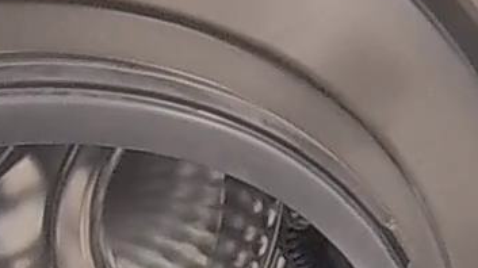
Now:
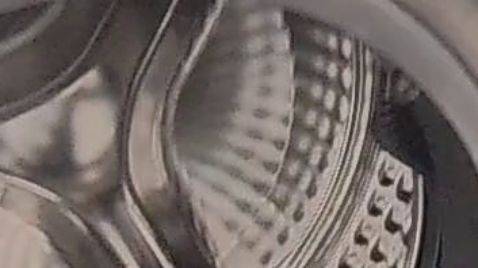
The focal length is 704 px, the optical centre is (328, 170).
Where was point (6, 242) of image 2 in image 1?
out of view
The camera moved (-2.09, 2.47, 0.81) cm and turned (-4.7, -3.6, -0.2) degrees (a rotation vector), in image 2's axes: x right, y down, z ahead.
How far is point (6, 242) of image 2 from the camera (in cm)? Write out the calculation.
Same point in image 1: out of view, so can't triangulate
Depth by eye ≈ 48.5 cm
